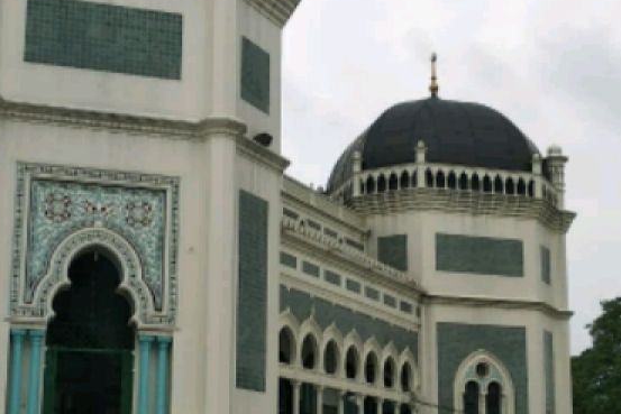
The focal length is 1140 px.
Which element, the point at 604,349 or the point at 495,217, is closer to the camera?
the point at 495,217

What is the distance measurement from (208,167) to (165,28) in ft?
9.06

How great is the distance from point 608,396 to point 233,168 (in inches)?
1224

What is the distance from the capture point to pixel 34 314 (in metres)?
19.1

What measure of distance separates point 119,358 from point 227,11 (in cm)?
666

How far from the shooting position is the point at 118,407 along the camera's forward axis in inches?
793

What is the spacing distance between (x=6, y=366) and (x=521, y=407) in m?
18.5

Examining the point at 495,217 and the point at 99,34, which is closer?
the point at 99,34

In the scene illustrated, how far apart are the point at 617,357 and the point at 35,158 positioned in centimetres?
3405

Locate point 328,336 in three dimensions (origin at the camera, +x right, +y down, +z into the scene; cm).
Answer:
(45, 322, 2837)

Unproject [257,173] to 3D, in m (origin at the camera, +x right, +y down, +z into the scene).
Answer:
(-1.00, -0.64, 21.72)

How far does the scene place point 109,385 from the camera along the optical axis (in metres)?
20.2

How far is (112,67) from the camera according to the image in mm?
20637

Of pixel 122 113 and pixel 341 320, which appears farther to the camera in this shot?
pixel 341 320

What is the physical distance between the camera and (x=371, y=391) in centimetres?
3005

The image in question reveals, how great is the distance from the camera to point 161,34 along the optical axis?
2110 centimetres

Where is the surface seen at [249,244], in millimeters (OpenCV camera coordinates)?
(-1121, 688, 21087)

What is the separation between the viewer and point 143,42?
2093 centimetres

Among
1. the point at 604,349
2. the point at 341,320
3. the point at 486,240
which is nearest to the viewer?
the point at 341,320

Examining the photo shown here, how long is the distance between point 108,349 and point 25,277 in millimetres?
1979

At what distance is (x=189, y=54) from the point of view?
21.2 metres

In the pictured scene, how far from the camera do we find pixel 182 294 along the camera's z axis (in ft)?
65.7

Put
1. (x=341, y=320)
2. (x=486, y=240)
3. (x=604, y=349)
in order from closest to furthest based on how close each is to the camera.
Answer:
1. (x=341, y=320)
2. (x=486, y=240)
3. (x=604, y=349)
